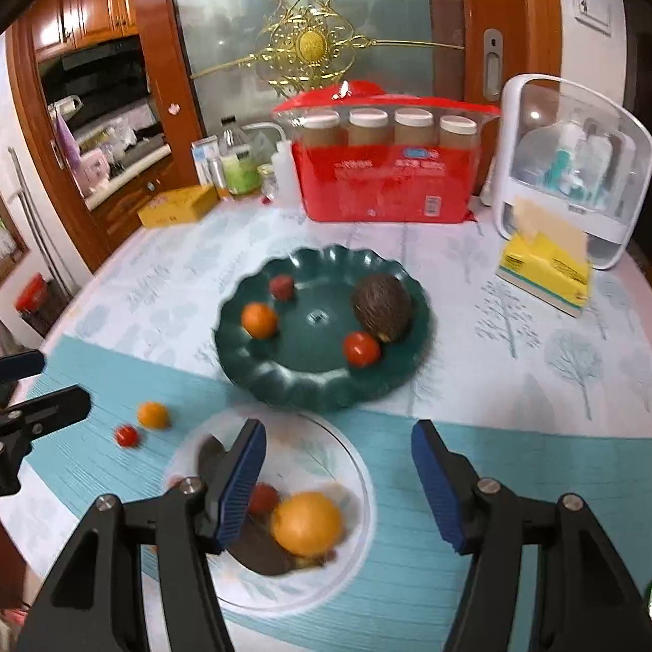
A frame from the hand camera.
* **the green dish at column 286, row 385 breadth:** 236 millimeters
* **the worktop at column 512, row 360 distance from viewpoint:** 301 millimeters
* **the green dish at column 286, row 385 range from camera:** 298 millimeters
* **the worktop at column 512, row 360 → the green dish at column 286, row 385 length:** 246 millimeters
